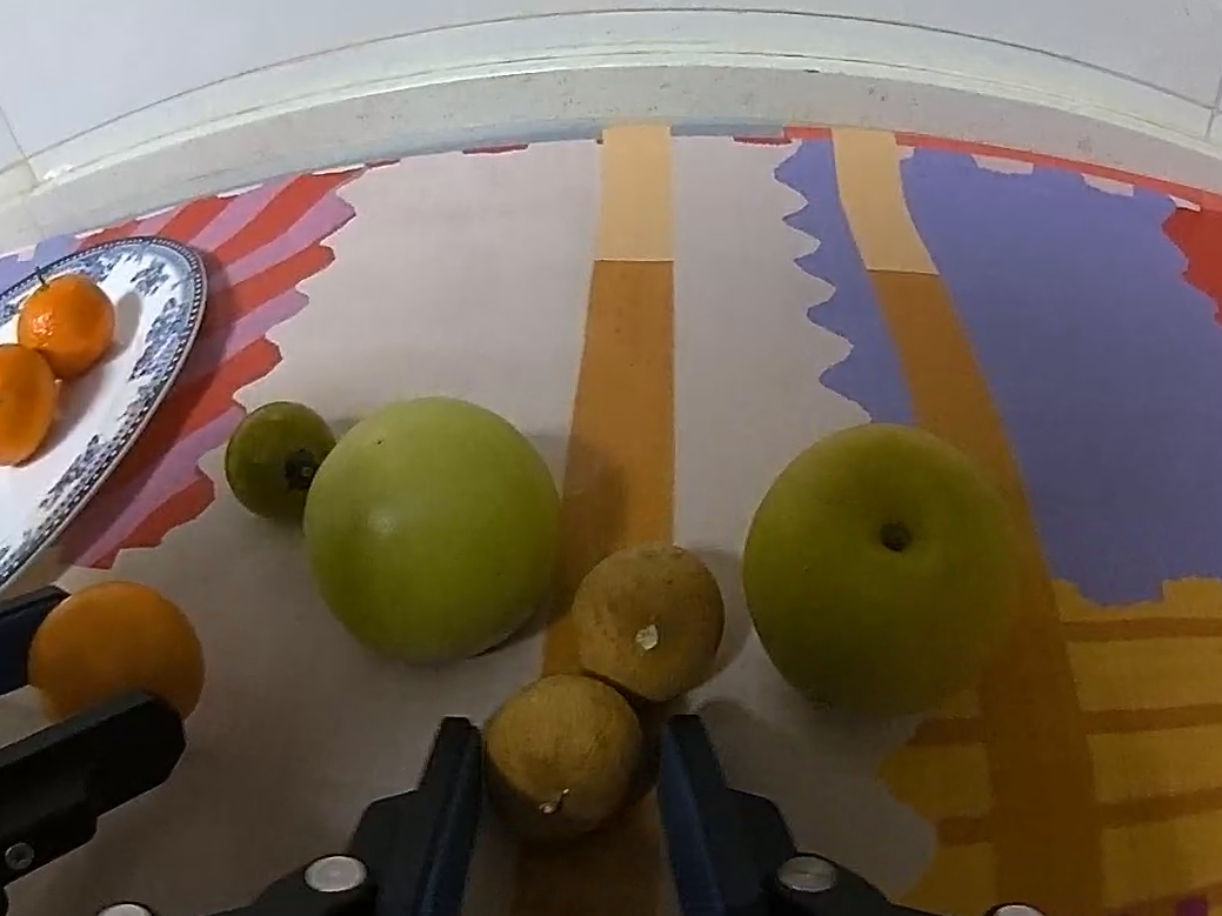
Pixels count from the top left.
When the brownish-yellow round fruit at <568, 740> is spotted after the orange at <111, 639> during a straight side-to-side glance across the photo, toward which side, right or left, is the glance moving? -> right
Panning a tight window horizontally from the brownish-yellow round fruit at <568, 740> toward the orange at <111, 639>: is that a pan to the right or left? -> left
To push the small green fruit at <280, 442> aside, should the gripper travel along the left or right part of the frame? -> left
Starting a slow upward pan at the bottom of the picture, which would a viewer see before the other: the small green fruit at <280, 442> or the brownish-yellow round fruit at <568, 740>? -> the brownish-yellow round fruit
